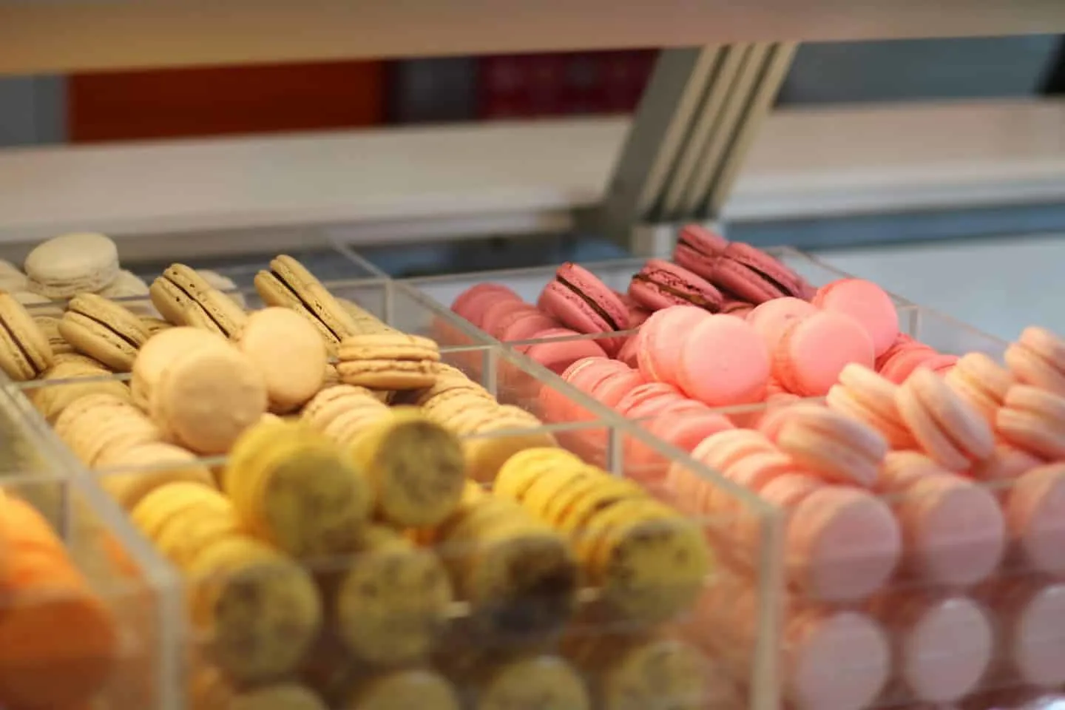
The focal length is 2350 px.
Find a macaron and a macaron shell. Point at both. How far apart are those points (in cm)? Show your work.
Macaron: at (208, 399), depth: about 84.2 cm
Macaron shell: at (842, 544), depth: about 80.6 cm
Difference in the image plane: about 22.8 cm
Depth difference = 84.2 - 80.6 = 3.6 cm
Total distance = sqrt(difference in the image plane^2 + depth difference^2) = sqrt(22.8^2 + 3.6^2) = 23.1 cm
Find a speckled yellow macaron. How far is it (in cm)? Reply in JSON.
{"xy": [297, 489], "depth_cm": 74.2}
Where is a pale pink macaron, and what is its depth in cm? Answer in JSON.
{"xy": [943, 521], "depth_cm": 82.1}
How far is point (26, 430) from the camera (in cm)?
85.2
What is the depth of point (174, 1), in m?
0.868
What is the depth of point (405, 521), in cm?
76.4
